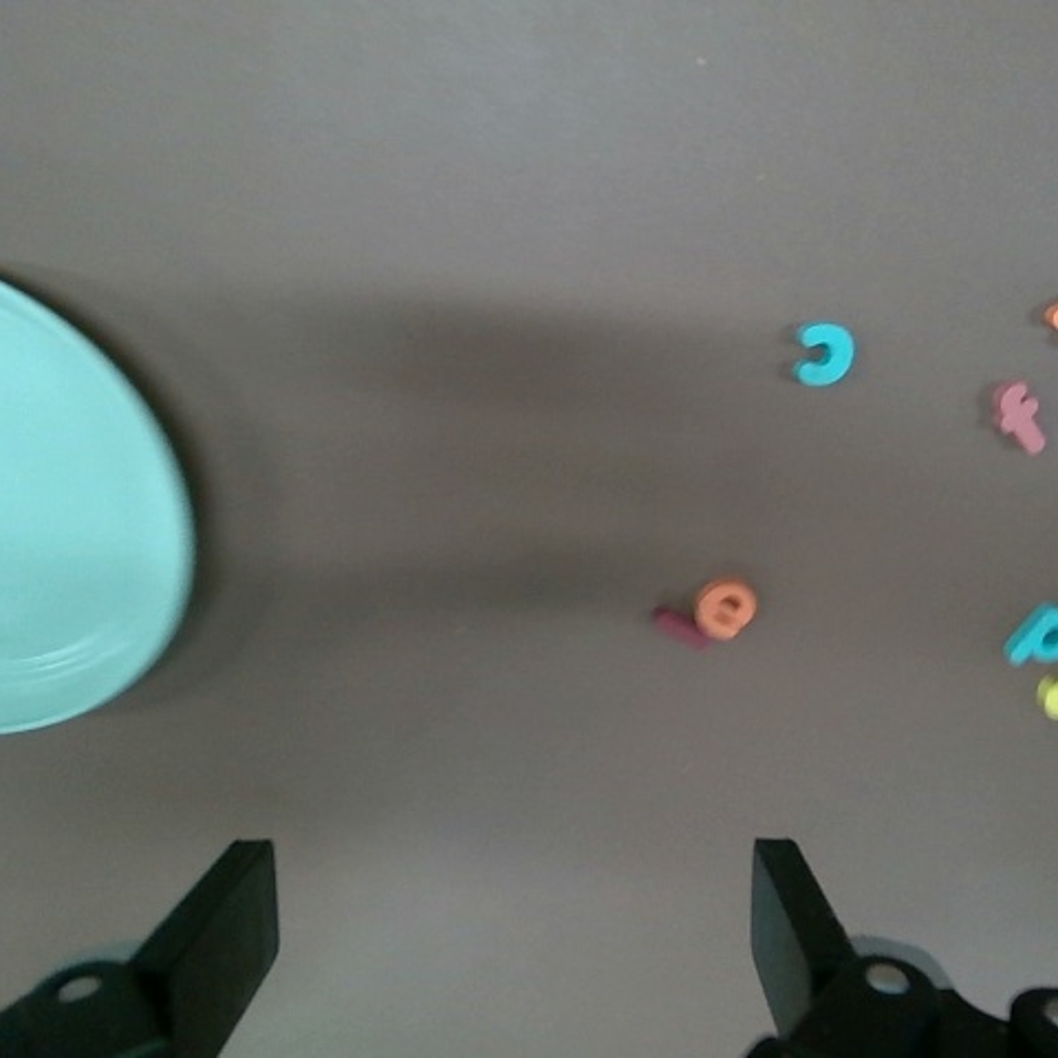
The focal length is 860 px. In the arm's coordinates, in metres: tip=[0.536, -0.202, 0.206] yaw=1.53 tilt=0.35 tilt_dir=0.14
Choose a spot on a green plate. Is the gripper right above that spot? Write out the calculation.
Green plate: at (25, 530)
Spot straight below the gripper: (508, 475)
Error right in the image ≈ -0.196 m
Error up in the image ≈ -0.012 m
Image right, in the arm's axes = (cos(yaw), sin(yaw)) = (cos(1.53), sin(1.53)) = (0.041, 0.999)
Image up, in the arm's axes = (-sin(yaw), cos(yaw)) = (-0.999, 0.041)
Move = error right * image right + error up * image up = -0.196 * (0.041, 0.999) + (-0.012) * (-0.999, 0.041) = (0.004, -0.196) m
New position = tip + move = (0.536, -0.202) + (0.004, -0.196) = (0.540, -0.398) m
Length of the move = sqrt(0.004^2 + (-0.196)^2) = 0.196 m
Lined up (within 0.02 m)? 0.196 >= 0.02, so no
